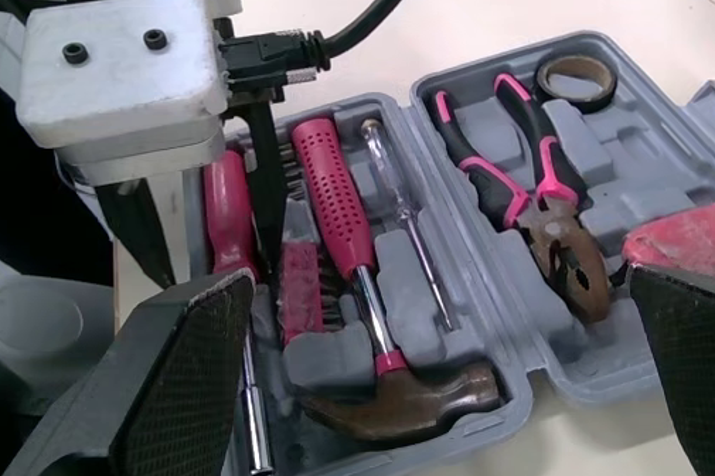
Input: What would you say the width of the tape roll is in cm? Return JSON.
Output: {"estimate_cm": 4.3}
Input: How much distance separates the camera from the tool case seen at <651, 157> in cm? Return JSON.
Output: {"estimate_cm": 26.9}
Input: The tape roll and the hammer seen at <409, 410>: which of them is farther from the lens? Return JSON.
Output: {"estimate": "tape roll"}
